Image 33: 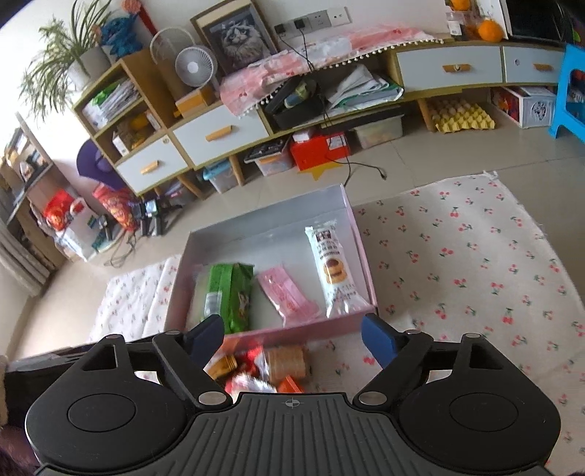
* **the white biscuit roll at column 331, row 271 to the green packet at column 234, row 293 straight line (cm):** 11.5
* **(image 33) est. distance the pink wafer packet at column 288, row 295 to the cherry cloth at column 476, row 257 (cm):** 22.1
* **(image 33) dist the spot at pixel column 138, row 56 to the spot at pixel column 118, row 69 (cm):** 10.4
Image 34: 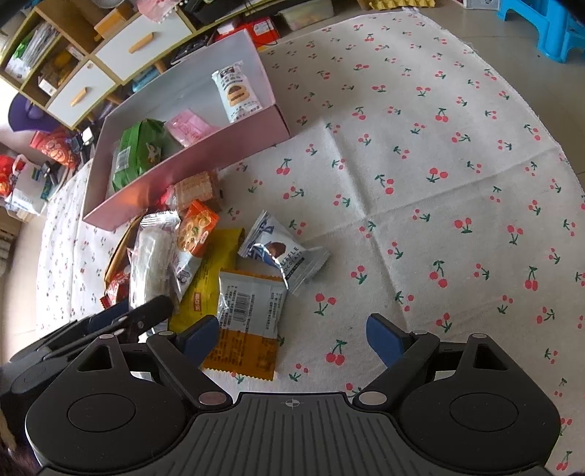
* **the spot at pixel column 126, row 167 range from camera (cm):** 23.8
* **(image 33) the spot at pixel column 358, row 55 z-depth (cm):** 73.7
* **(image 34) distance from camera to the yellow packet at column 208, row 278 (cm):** 19.6
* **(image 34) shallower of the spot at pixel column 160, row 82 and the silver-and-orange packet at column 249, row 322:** silver-and-orange packet at column 249, row 322
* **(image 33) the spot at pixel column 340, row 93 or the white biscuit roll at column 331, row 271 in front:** white biscuit roll at column 331, row 271
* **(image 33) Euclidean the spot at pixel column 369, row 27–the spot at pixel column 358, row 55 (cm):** 30.4
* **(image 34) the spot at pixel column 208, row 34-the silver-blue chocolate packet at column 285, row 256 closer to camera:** silver-blue chocolate packet at column 285, row 256
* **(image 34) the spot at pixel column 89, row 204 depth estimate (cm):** 25.8
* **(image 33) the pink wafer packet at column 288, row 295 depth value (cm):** 29.7
